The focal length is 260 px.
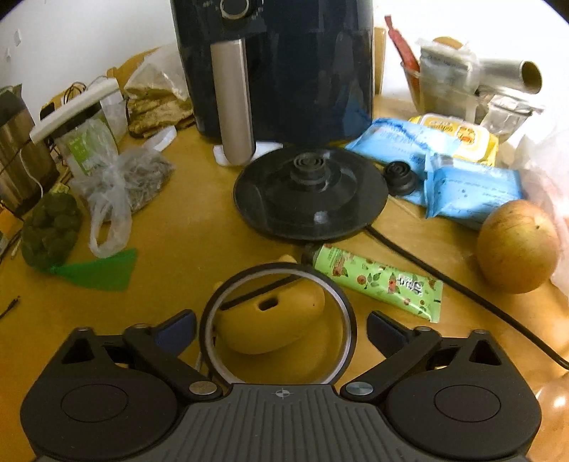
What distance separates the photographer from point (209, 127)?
33.2cm

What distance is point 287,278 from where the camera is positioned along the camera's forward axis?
0.507 ft

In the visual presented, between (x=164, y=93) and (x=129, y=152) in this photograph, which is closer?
(x=129, y=152)

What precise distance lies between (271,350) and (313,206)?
124 millimetres

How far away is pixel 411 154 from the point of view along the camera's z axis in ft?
0.832

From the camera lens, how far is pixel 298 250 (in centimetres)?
22.2

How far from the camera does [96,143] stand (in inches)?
11.45

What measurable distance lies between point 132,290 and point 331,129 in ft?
0.904

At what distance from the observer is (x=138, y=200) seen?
284 millimetres

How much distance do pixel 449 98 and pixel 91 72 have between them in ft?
3.557

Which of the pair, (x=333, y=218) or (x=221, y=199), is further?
(x=221, y=199)

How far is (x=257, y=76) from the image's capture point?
9.45 inches

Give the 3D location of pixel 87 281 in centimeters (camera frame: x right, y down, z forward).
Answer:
(-20.1, 3.4, 22.3)

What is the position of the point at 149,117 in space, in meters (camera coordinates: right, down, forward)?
(-0.268, -0.266, 0.449)

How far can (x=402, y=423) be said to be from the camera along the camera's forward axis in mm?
42

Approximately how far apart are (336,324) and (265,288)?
6.1 cm

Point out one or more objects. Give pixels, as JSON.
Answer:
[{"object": "ring", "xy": [347, 316]}]

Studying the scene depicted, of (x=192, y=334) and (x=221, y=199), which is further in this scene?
(x=221, y=199)
